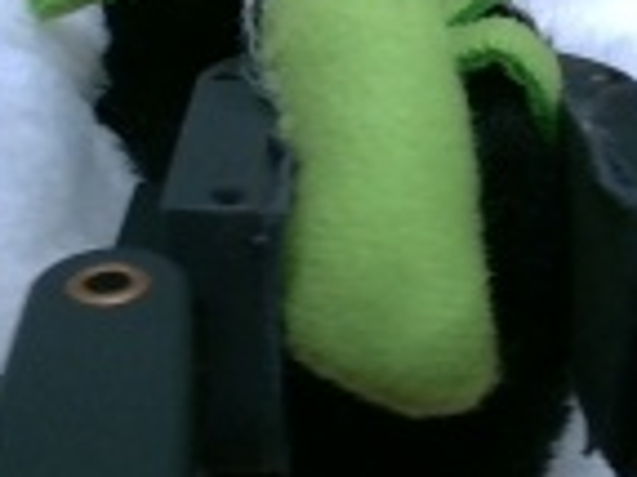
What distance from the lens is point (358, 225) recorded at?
0.081 metres

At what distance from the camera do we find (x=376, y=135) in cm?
8.3

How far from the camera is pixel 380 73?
85 mm

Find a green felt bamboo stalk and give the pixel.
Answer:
(371, 100)

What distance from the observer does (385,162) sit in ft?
0.270
